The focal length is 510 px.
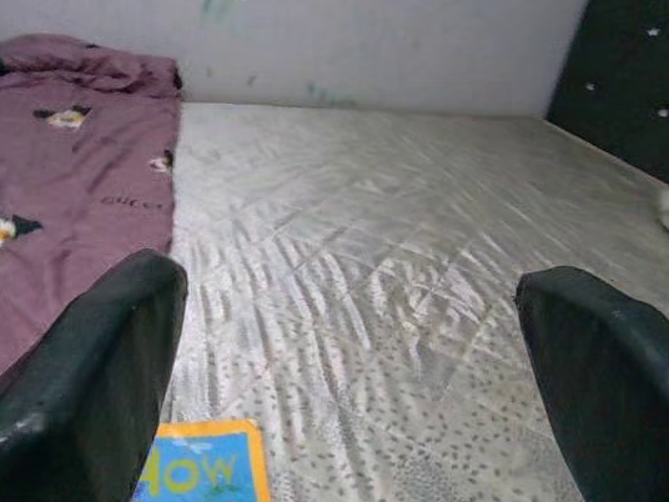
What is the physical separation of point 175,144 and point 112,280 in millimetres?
1126

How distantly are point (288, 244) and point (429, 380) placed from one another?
33.8 centimetres

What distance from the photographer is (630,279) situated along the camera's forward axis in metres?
0.925

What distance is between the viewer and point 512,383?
645mm

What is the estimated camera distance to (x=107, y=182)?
34.71 inches

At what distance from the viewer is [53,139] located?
3.284ft

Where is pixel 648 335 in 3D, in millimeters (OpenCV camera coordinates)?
(43, 12, 72)

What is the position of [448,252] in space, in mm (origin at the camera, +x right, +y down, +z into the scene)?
(200, 3, 904)

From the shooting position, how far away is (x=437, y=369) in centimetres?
64.6

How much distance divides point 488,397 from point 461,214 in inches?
19.87

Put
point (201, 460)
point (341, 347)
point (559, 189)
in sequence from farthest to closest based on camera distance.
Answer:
1. point (559, 189)
2. point (341, 347)
3. point (201, 460)

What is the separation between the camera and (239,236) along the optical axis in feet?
2.761

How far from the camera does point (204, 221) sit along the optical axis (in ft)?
2.834

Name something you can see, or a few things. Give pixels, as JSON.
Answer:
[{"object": "pale wall", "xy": [287, 23]}, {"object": "dark padded headboard", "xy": [644, 73]}]

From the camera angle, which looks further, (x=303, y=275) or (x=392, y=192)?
(x=392, y=192)

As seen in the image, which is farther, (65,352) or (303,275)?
(303,275)

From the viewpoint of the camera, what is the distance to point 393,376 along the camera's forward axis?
2.043 feet

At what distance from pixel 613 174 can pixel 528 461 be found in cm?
112.4
